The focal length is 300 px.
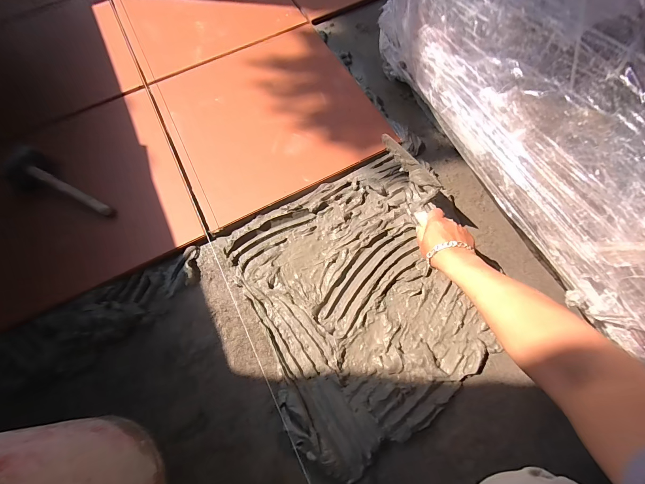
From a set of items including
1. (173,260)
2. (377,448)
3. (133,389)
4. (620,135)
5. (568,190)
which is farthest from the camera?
(173,260)

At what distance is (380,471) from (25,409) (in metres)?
0.646

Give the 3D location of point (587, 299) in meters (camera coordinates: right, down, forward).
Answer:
(0.366, 0.079, 0.411)

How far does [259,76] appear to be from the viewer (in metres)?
0.805

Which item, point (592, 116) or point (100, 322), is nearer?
point (592, 116)

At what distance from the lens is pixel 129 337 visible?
1.921ft

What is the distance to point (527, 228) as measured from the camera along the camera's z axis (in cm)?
46.7

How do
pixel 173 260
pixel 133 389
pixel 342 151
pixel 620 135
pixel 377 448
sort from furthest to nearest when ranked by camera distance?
1. pixel 342 151
2. pixel 173 260
3. pixel 133 389
4. pixel 377 448
5. pixel 620 135

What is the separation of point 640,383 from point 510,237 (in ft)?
1.467

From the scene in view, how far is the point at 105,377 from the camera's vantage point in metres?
0.570

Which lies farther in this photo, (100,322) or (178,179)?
(178,179)

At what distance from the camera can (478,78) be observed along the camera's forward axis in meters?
0.435

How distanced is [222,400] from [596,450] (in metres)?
0.530

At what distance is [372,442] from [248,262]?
0.404 meters

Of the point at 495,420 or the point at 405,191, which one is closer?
the point at 495,420

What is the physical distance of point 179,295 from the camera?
0.613 metres

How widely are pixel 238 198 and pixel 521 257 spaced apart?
2.067 feet

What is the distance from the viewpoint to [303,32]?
2.864 ft

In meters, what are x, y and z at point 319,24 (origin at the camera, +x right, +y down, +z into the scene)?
(-0.009, -0.661, 0.904)

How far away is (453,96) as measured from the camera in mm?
487

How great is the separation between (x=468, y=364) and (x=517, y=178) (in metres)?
0.335

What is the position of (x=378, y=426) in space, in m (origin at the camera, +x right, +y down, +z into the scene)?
(0.097, 0.317, 0.512)

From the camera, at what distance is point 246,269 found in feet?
2.061
